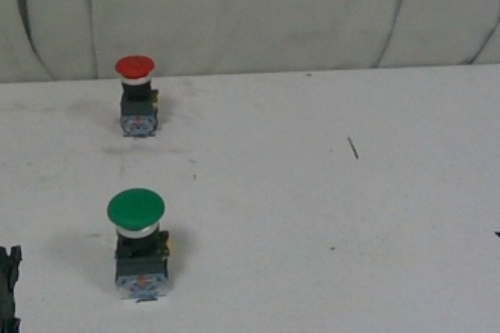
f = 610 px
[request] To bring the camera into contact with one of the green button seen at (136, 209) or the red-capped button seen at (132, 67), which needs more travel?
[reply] the red-capped button
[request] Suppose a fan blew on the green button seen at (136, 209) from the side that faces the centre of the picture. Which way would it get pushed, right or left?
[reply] left
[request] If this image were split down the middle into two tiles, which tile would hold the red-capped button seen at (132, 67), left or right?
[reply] left
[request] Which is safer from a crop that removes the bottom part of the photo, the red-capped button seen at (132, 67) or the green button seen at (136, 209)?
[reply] the red-capped button
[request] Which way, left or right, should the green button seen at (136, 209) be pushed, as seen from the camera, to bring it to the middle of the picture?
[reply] right
